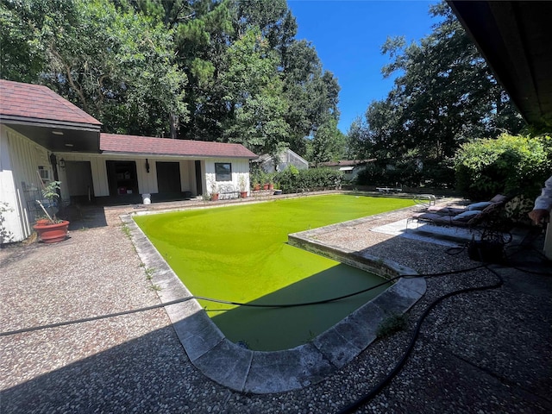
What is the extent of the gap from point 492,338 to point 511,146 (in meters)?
7.00

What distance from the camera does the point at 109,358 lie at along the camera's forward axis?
6.26 ft

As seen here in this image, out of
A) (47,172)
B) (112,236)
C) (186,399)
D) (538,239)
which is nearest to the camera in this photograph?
(186,399)

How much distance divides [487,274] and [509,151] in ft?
16.8

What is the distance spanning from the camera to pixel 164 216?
29.7ft

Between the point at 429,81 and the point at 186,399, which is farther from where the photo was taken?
the point at 429,81

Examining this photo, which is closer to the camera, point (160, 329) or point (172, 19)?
point (160, 329)

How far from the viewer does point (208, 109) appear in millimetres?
20375

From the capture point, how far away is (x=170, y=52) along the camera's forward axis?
15.4m

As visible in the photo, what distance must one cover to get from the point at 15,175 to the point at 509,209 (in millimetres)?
10763

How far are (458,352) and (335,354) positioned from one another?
94cm

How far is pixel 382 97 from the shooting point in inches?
760

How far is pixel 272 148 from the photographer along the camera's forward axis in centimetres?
1789

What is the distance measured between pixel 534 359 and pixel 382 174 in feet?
56.0

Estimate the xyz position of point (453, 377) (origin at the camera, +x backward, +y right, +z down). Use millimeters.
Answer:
(-1613, 1208, 1161)

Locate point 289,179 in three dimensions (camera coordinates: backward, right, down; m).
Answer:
(-16.14, 0.91, -1.85)

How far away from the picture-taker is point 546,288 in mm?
2682

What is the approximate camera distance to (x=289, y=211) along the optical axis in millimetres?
9828

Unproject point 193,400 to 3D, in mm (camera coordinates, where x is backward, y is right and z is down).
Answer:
(-1512, -526, 1236)

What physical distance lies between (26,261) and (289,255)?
180 inches

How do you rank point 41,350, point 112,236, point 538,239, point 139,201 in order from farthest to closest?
point 139,201
point 112,236
point 538,239
point 41,350

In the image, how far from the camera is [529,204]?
16.7ft

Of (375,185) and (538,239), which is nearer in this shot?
(538,239)
